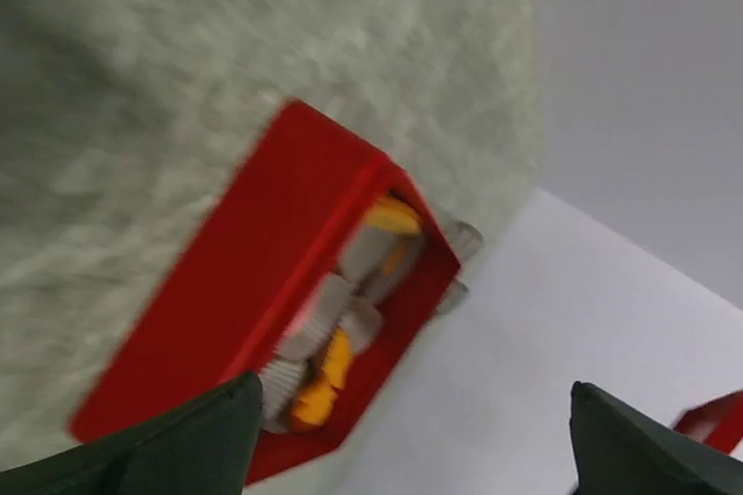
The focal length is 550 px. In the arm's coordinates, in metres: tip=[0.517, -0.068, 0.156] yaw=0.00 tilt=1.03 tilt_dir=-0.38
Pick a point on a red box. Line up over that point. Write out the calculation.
Red box: at (291, 207)
Going straight down, the gripper lands at: (60, 159)
Error right in the image ≈ 0.050 m
Error up in the image ≈ -0.064 m
Image right, in the arm's axes = (cos(yaw), sin(yaw)) = (cos(0.00), sin(0.00)) = (1.000, 0.000)
Image up, in the arm's axes = (-sin(yaw), cos(yaw)) = (0.000, 1.000)
Move = error right × image right + error up × image up = 0.050 × (1.000, 0.000) + (-0.064) × (0.000, 1.000) = (0.050, -0.064) m
Goal = tip + move = (0.517, -0.068) + (0.050, -0.064) = (0.567, -0.132) m
Distance to move = √(0.050² + (-0.064)²) = 0.081 m
Already lined up (within 0.02 m)? 0.081 ≥ 0.02, so no
